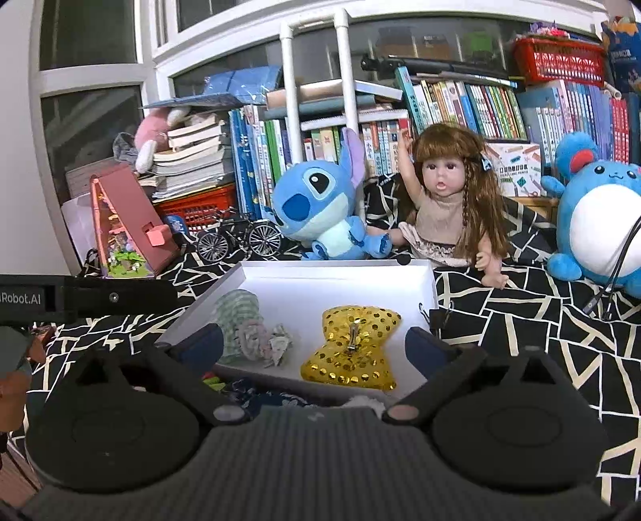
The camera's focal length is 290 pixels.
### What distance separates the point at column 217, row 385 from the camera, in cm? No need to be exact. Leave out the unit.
24

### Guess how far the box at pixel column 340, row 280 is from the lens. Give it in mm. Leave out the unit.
430

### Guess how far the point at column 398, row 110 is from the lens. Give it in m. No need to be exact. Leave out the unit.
0.47

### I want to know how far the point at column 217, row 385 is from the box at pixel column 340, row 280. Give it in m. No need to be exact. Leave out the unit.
0.24

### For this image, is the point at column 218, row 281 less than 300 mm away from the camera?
no

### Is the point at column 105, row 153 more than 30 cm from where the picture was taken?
yes

